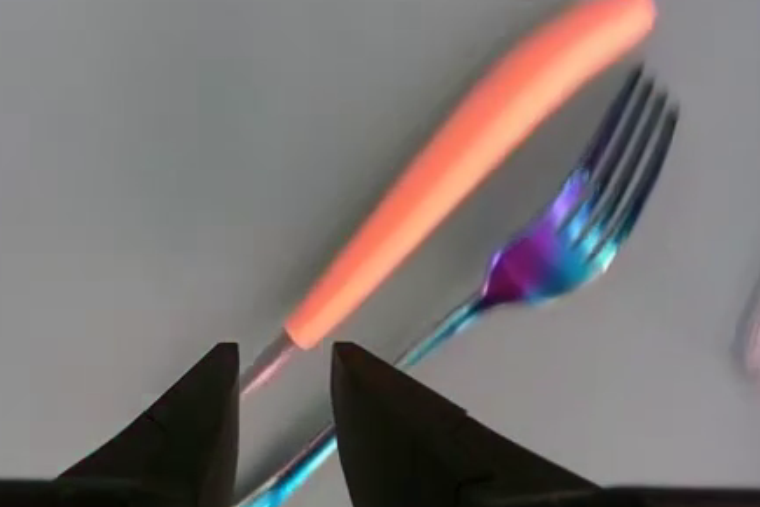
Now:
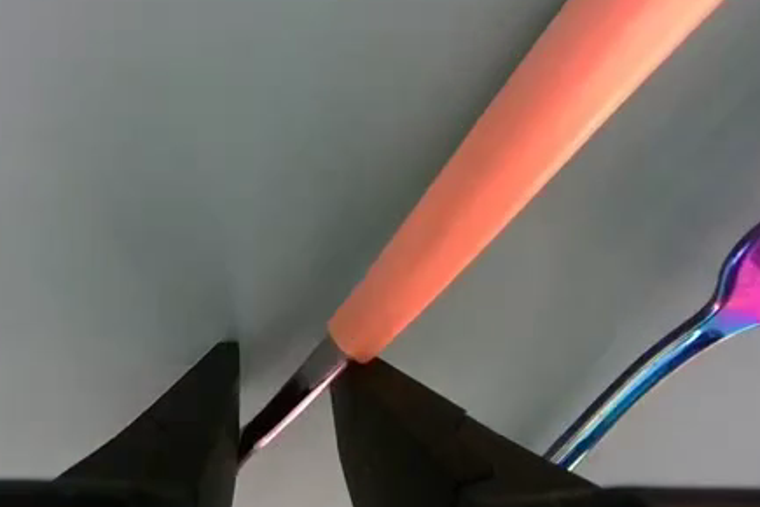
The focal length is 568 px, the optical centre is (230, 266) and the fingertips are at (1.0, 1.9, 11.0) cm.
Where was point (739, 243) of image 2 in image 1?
[505, 244]
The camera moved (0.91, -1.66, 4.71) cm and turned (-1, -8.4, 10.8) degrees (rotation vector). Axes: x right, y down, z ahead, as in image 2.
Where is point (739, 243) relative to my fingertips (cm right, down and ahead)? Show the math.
Match in image 1: (505, 244)
Lens distortion: small
With the camera's turn undone = (505, 244) rotated by (1, 8.4, -10.8) degrees = (605, 168)
Shift in x = 605 - 739 = -134 px
Pixels from centre = 605 - 230 = 375 px
Depth = (focal length · move right - pixels from centre · move ahead) / shift = (568 · 0.91 - 375 · 4.71) / (-134) = (516.88 - 1766.25) / (-134) = -1249.37 / (-134) = 9.3 cm
Right of the camera = (x - centre x) · depth / focal length = (739 - 230) · 9.3 / 568 = 8.3 cm
Down from the camera = (y - centre y) · depth / focal length = (243 - 266) · 9.3 / 568 = -0.4 cm
Offset = (right, down, depth) - fingertips = (8.3, -0.4, 9.3) - (1.0, 1.9, 11.0) = (7.3, -2.3, -1.7) cm
Between the fingers? no
